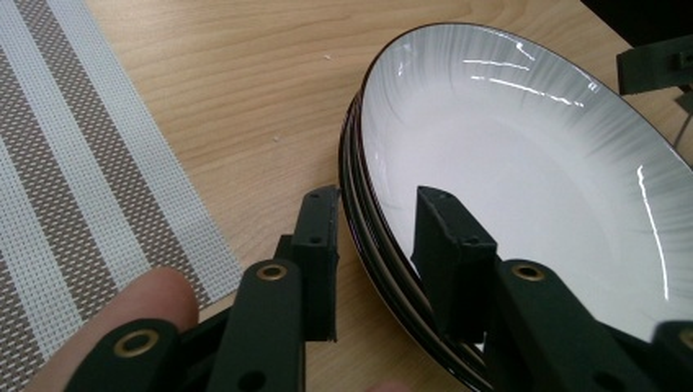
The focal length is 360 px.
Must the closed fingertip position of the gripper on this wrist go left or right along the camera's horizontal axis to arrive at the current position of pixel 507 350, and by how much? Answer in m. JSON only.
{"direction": "right", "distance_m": 0.021}

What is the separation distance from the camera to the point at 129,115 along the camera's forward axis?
5.81 inches

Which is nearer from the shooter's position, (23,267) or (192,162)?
(23,267)

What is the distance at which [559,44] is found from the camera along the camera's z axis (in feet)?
1.09

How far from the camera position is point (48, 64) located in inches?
5.77

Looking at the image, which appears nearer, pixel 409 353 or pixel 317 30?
pixel 409 353

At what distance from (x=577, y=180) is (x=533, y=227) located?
0.05 metres

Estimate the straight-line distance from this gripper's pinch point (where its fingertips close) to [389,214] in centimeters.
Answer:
3.1

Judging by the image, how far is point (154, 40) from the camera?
0.17m

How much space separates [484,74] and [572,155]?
0.07 meters

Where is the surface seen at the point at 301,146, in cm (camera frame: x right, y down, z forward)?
(-2.2, -2.4, 17.0)

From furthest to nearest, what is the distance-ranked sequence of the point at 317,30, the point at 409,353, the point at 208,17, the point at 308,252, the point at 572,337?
the point at 317,30, the point at 208,17, the point at 409,353, the point at 308,252, the point at 572,337

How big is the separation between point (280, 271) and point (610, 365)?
0.05 m

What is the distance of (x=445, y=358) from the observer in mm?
95

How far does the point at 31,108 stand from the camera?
0.443ft

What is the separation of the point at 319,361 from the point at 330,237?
0.227 feet

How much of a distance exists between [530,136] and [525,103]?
1.9 centimetres

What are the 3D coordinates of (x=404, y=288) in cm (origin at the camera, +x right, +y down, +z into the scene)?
(1.6, 2.5, 9.6)

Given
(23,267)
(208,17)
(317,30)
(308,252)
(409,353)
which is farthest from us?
(317,30)

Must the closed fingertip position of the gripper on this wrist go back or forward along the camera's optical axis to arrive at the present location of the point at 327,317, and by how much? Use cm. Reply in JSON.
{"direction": "back", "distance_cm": 3.7}

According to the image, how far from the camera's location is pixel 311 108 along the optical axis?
18.4cm

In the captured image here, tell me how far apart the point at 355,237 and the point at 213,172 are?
2.89 inches

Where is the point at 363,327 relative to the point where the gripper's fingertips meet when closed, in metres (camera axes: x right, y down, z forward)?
(-0.003, 0.043, 0.023)

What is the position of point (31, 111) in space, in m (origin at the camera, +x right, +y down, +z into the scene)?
(-0.120, -0.032, 0.134)

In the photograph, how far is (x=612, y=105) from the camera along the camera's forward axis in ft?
0.66

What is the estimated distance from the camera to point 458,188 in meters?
0.18

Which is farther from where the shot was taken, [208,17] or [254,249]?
[208,17]
